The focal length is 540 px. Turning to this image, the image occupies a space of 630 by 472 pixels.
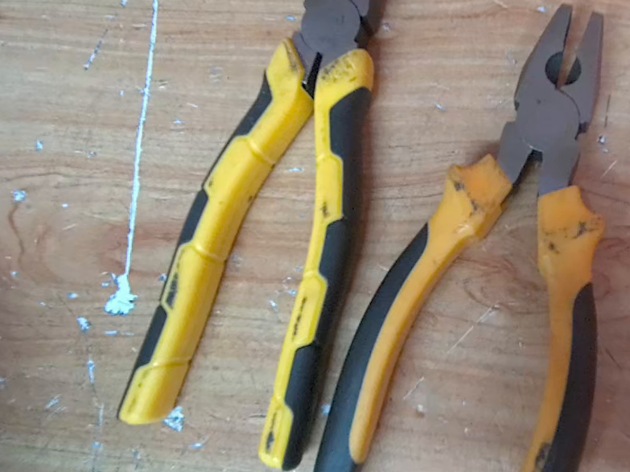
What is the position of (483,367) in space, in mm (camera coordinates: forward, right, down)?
(163, 53, 39)

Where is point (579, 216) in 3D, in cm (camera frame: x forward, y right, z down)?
(14.2, 7.6, -0.5)

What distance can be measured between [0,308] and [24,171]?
0.05 metres

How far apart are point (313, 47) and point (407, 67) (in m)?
0.03

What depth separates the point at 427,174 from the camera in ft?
0.60

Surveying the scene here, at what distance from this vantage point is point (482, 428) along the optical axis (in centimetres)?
16.0

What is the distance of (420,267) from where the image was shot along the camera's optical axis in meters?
0.16

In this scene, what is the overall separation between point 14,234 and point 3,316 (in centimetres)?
2.7

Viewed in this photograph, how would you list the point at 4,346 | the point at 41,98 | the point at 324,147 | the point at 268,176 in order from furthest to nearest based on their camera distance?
the point at 41,98
the point at 4,346
the point at 268,176
the point at 324,147

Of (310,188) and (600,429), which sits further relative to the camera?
(310,188)

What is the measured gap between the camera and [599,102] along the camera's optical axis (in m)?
0.17

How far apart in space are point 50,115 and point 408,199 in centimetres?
14.4

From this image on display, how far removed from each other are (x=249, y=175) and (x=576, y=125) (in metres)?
0.11

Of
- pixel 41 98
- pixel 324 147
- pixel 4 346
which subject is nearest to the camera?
pixel 324 147

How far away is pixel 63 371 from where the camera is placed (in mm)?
215

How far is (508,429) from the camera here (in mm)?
157

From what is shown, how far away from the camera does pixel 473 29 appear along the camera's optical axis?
18.7cm

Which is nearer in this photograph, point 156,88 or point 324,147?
point 324,147

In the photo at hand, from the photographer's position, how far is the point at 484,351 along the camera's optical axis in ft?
0.54

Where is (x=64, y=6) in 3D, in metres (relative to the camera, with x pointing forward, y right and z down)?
(0.252, -0.095, -0.087)

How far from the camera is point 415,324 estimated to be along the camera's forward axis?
0.17 m
